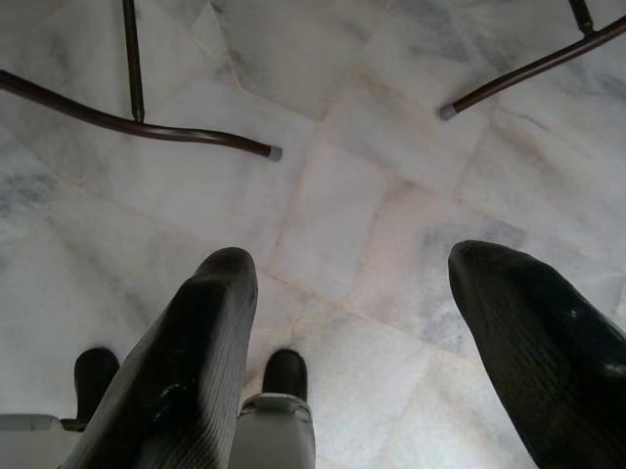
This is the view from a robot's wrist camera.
Any idea how far the marble floor near (x=391, y=128) is from the spot at pixel (x=588, y=110)? Answer in a sentence.
Answer: I'd say 40.0 cm.
What's the z-distance of the spot at pixel (x=48, y=271) from the camera? Answer in a sentence.
Answer: I'd estimate 68.7 cm.
Need depth of the marble floor near (x=391, y=128) from the camera. Answer in a sentence.
Answer: That's 74.8 cm.
Judging from the image, how far is the spot at pixel (x=445, y=362) from the spot at pixel (x=549, y=130)? Answer in a sentence.
Answer: It comes to 48.8 cm.
